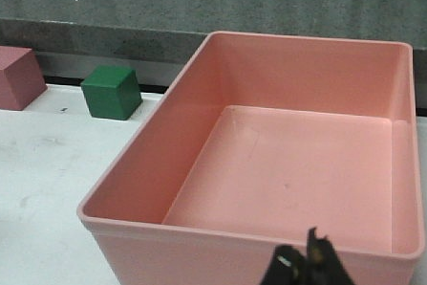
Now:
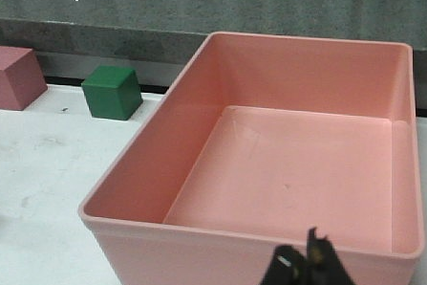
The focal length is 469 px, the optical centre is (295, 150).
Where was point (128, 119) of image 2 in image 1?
[127, 118]
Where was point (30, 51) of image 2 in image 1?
[29, 50]
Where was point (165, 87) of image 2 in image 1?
[165, 87]
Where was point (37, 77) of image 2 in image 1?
[37, 77]
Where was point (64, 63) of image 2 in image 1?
[63, 63]
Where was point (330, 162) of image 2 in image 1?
[330, 161]
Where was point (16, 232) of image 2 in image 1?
[15, 233]
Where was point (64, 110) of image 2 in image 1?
[63, 110]
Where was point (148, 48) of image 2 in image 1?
[148, 47]
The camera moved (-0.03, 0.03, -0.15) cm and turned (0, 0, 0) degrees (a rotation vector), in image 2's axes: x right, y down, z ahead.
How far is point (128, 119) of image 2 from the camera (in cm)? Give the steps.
Match in image 1: (127, 118)
Lens distortion: small
Without the rotation = (127, 118) rotated by (0, 0, 0) degrees = (127, 118)
Disparity in x = 127 - 128 = -1 px, too small to triangulate
Estimated depth ~ 60.2 cm
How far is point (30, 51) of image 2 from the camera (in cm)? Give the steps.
Match in image 1: (29, 50)
Lens distortion: small
Without the rotation = (29, 50) rotated by (0, 0, 0) degrees = (29, 50)
Disparity in x = 29 - 30 = -1 px, too small to triangulate
Estimated depth ~ 62.3 cm
